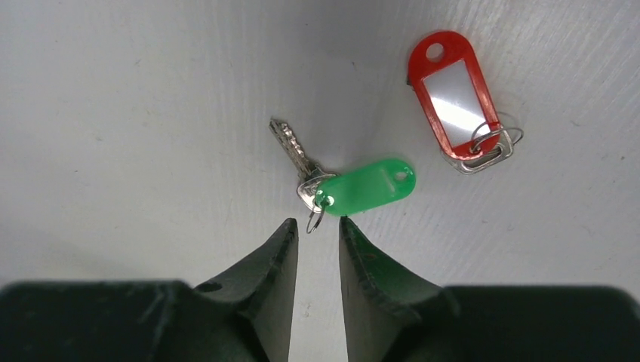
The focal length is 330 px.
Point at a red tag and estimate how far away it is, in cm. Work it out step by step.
Location: (445, 75)
Opposite edges: (427, 36), (483, 155)
Span in pixels = √((483 - 427)² + (155 - 36)²) = 132 px
Actual span ≈ 4.9 cm
Depth = focal length · actual span / span in pixels = 330 · 4.9 / 132 = 12.3 cm
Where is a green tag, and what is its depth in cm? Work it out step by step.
Location: (352, 192)
Opposite edges: (316, 203), (413, 172)
Span in pixels = √((413 - 316)² + (203 - 172)²) = 102 px
Actual span ≈ 5.0 cm
Depth = focal length · actual span / span in pixels = 330 · 5.0 / 102 = 16.2 cm
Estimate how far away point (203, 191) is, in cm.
18.1
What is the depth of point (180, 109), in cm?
15.1
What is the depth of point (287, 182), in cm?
16.4
